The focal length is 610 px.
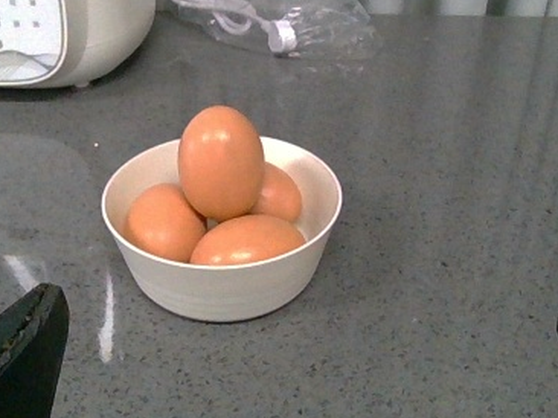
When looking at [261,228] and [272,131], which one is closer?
[261,228]

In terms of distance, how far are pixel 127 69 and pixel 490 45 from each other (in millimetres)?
371

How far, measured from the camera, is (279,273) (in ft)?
0.894

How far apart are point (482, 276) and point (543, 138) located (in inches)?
7.18

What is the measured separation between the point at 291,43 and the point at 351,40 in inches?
2.26

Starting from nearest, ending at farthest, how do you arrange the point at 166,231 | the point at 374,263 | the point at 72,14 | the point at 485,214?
the point at 166,231, the point at 374,263, the point at 485,214, the point at 72,14

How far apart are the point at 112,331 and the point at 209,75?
0.320 m

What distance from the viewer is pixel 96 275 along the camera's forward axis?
319 millimetres

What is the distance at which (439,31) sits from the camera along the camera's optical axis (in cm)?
66.8

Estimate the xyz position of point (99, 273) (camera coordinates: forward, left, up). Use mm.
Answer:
(319, 95, -34)

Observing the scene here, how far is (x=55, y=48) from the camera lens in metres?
0.450

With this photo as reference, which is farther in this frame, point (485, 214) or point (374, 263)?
point (485, 214)

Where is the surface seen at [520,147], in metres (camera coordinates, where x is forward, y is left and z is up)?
(0.445, -0.175, 0.045)

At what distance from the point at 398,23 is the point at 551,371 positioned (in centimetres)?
50.3

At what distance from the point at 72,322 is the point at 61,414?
0.171 ft

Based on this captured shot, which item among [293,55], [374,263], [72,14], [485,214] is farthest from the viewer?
[293,55]

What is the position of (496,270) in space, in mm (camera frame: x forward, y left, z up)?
(329, -115, -32)

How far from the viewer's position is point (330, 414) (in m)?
0.252

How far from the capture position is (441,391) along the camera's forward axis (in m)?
0.263

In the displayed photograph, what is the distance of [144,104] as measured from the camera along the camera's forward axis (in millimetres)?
496

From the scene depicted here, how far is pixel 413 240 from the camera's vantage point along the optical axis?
0.350 m

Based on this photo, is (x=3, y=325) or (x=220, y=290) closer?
(x=3, y=325)

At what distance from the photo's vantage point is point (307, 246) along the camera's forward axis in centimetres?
27.1
